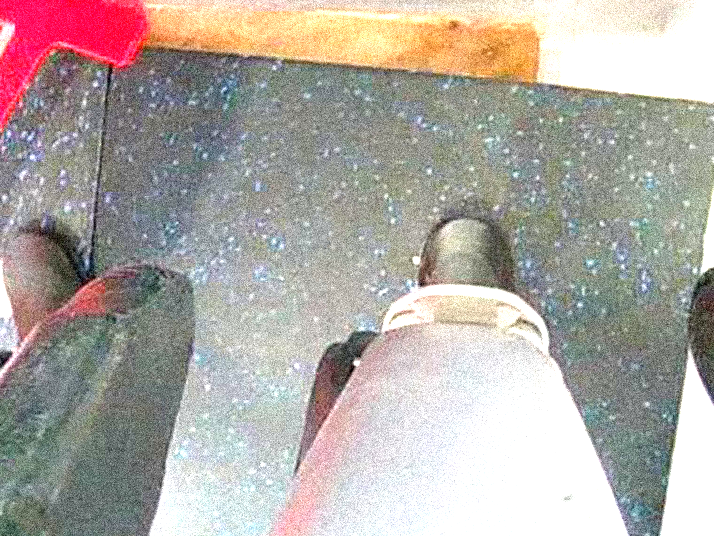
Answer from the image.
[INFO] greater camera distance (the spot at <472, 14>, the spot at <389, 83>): spot at <472, 14>
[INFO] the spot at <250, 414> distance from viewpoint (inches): 25.0
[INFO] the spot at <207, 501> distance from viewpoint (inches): 25.4
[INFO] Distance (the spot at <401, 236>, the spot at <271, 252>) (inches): 4.2
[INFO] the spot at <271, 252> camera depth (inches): 24.3
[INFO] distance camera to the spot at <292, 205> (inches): 24.1
